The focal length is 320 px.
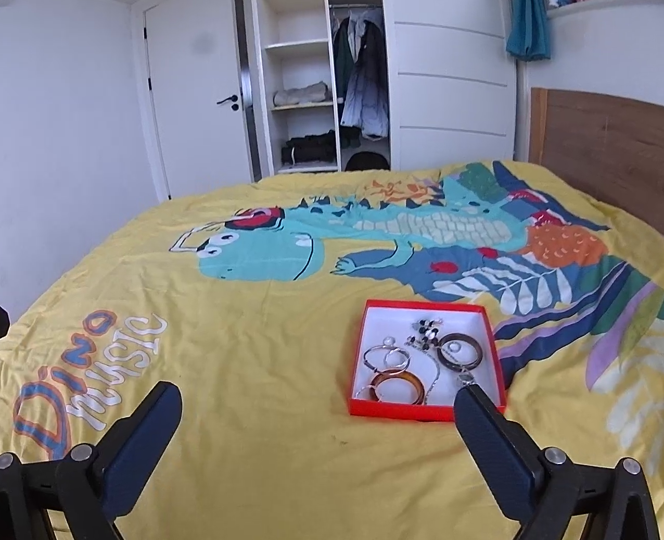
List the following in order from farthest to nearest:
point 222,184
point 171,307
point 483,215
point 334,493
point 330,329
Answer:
point 222,184 > point 483,215 > point 171,307 > point 330,329 > point 334,493

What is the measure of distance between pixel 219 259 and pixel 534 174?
1.08 meters

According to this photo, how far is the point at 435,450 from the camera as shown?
1.060 ft

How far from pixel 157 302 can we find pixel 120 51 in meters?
2.38

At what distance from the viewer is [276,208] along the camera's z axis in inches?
40.56

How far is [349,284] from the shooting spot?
0.64 metres

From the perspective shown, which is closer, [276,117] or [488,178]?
[488,178]

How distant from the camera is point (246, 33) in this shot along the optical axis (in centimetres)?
172.7

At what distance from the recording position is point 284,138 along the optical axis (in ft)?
6.25

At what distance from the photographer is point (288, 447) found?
34.4 cm

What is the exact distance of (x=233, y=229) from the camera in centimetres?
93.6

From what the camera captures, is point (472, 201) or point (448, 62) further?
point (448, 62)

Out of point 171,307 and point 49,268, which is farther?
point 49,268

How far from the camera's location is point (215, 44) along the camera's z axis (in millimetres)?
1703

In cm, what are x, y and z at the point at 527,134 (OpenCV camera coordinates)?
(108.2, -76.6, 141.9)

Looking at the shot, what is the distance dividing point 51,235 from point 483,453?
2027 mm

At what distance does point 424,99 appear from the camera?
1476 mm

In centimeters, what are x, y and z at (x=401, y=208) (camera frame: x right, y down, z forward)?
(22.0, -19.4, 98.3)

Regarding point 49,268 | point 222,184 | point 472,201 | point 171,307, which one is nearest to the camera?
point 171,307

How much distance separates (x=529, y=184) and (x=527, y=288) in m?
0.57

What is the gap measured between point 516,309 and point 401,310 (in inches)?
8.93

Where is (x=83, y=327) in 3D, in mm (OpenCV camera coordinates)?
(-553, 118, 550)

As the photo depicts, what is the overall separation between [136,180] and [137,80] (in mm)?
854
